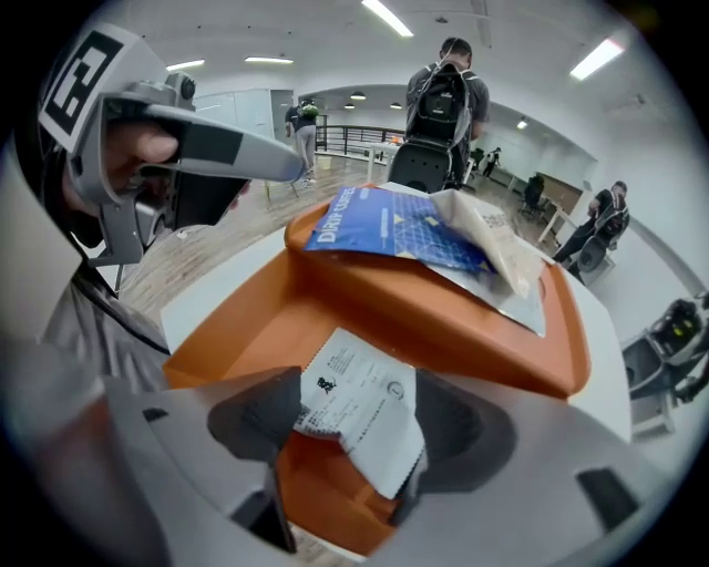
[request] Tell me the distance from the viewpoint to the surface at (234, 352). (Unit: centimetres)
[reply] 11.0 cm.
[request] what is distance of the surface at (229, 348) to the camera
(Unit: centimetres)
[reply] 10.5 cm.
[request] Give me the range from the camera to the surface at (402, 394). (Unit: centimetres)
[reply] 10.7 cm.
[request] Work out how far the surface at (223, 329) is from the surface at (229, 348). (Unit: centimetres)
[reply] 2.1 cm.
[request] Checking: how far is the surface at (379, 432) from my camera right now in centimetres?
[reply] 9.2 cm.
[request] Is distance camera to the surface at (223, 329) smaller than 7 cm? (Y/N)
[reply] N.
